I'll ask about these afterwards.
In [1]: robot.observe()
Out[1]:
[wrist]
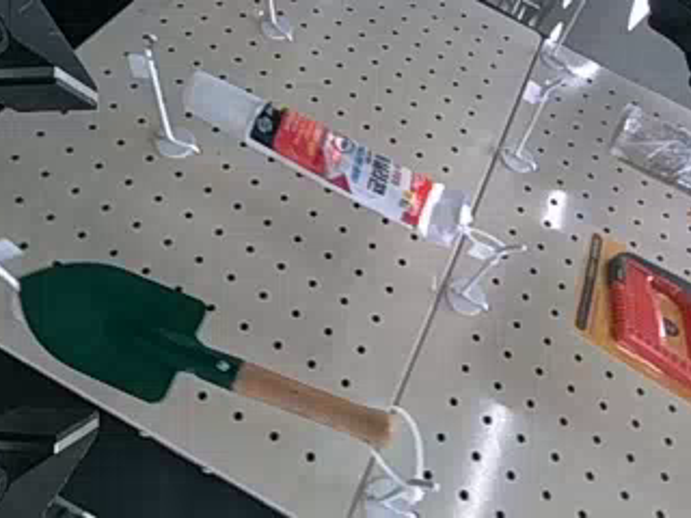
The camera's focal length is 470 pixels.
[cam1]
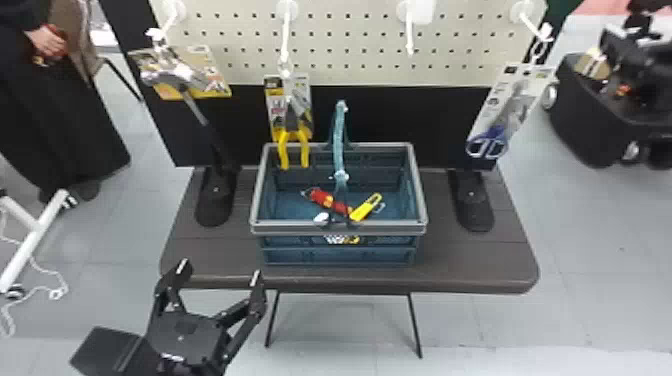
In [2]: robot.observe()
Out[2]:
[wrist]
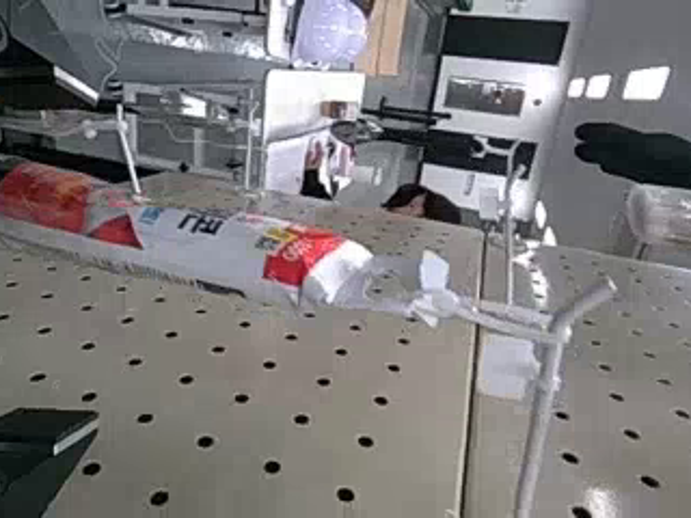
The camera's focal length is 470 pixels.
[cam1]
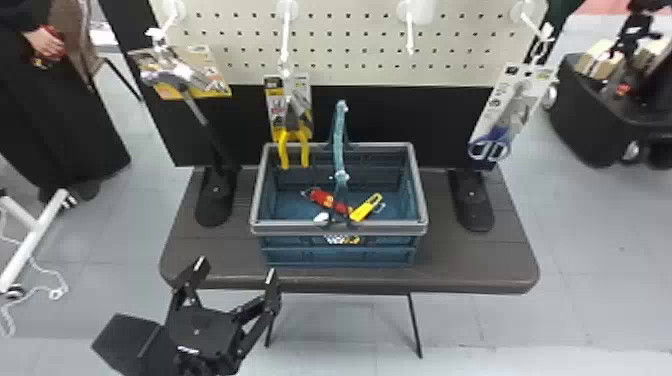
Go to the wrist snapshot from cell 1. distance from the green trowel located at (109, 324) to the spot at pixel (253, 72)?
approximately 0.310 m
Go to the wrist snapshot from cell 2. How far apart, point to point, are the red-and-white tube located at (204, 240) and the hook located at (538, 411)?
approximately 0.098 m
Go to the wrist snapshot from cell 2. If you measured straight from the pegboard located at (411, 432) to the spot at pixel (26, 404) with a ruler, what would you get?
approximately 0.162 m
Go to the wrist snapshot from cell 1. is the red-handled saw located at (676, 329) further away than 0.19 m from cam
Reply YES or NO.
YES
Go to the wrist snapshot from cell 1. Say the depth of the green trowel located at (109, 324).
approximately 0.239 m
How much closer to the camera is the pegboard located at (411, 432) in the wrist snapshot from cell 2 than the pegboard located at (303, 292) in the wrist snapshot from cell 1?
0.169 m
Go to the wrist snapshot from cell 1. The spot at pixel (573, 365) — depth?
approximately 0.407 m
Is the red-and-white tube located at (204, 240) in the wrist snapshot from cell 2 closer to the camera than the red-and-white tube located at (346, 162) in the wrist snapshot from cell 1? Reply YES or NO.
YES
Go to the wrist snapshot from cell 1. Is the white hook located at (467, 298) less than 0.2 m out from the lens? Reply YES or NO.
NO
